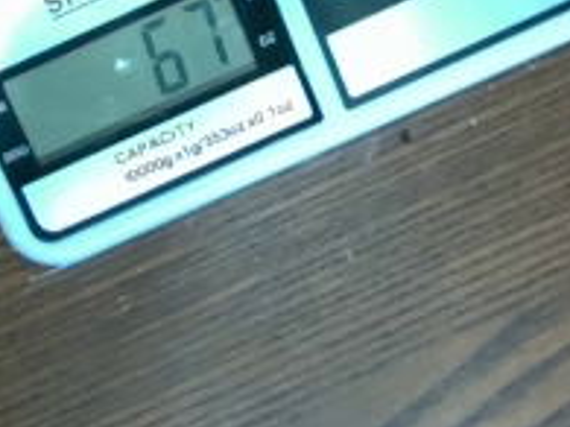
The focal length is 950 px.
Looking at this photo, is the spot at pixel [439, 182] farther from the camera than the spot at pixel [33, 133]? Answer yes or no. yes
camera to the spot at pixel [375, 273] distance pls 23.4 cm
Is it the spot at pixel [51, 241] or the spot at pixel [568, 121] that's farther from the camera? the spot at pixel [568, 121]
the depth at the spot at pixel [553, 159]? 24.0 cm
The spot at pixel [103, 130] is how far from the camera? 20.2 cm
